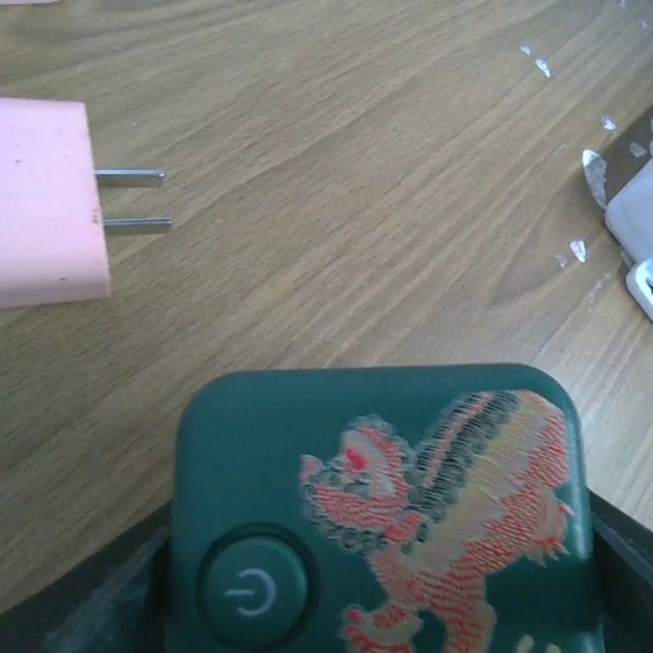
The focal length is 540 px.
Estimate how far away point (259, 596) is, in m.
0.07
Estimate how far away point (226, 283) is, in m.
0.14
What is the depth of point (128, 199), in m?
0.14
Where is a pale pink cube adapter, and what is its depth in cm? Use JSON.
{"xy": [25, 230], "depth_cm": 10.3}
